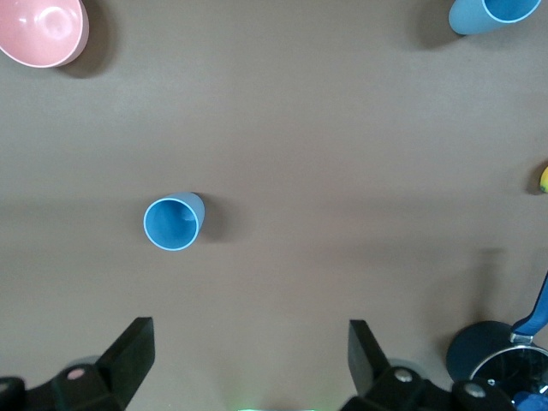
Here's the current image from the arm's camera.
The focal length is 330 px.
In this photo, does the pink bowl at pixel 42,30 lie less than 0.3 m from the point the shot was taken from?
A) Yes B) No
B) No
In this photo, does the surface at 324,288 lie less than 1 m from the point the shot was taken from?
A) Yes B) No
A) Yes
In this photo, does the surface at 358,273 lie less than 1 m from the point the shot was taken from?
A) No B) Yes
B) Yes
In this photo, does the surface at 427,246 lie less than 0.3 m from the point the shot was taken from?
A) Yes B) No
B) No
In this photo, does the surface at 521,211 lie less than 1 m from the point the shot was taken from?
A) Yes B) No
A) Yes
